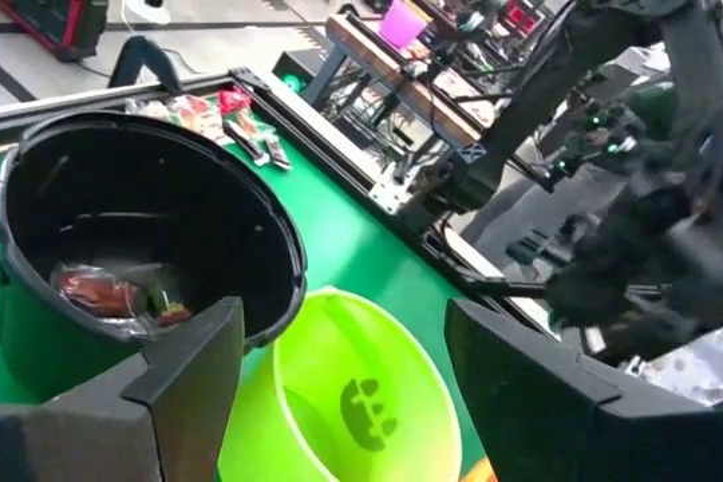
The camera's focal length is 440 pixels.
The distance from the camera to the black bucket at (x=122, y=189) comes out to 32.1 cm.
With the gripper as reference, the black bucket sits to the left.
